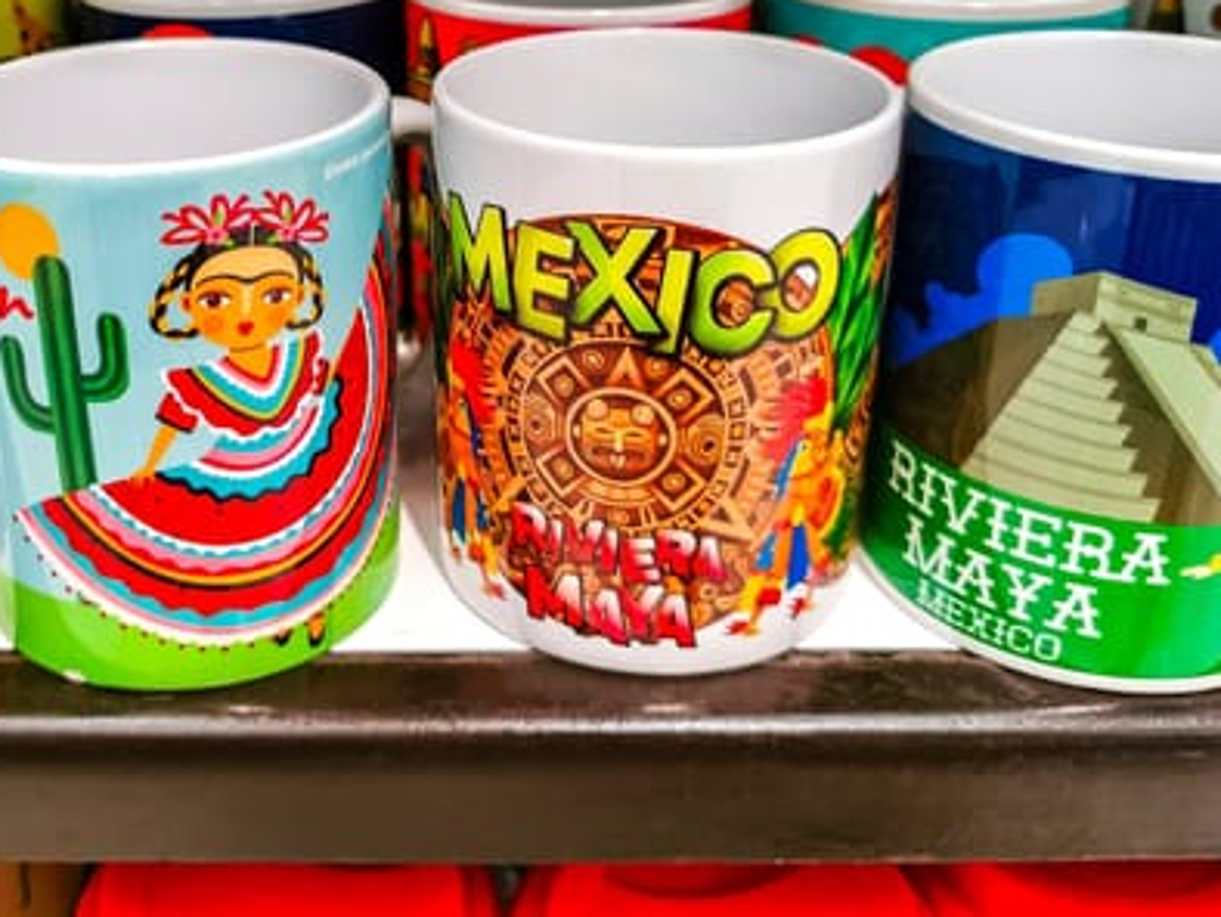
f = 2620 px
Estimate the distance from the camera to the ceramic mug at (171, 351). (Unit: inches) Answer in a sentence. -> I'd say 18.1 inches.
